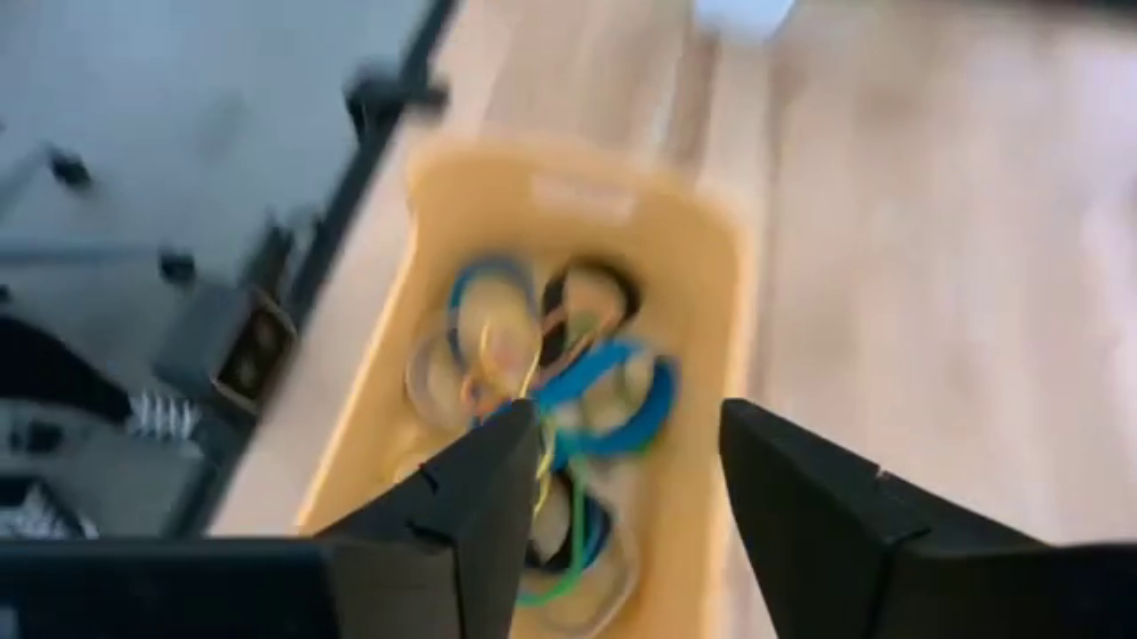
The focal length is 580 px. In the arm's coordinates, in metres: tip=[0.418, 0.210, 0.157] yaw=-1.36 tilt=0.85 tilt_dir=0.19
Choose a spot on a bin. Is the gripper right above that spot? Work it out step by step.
Bin: at (551, 203)
Going straight down, the gripper lands at: (586, 532)
Offset right in the image ≈ -0.018 m
Offset up in the image ≈ 0.133 m
Image right, in the arm's axes = (cos(yaw), sin(yaw)) = (cos(-1.36), sin(-1.36)) = (0.209, -0.978)
Image up, in the arm's axes = (-sin(yaw), cos(yaw)) = (0.978, 0.209)
Move = offset right * image right + offset up * image up = -0.018 * (0.209, -0.978) + 0.133 * (0.978, 0.209) = (0.126, 0.045) m
Target = tip + move = (0.418, 0.210) + (0.126, 0.045) = (0.544, 0.255) m
Distance to move = sqrt(0.126^2 + 0.045^2) = 0.134 m
Lined up (within 0.02 m)? 0.134 >= 0.02, so no
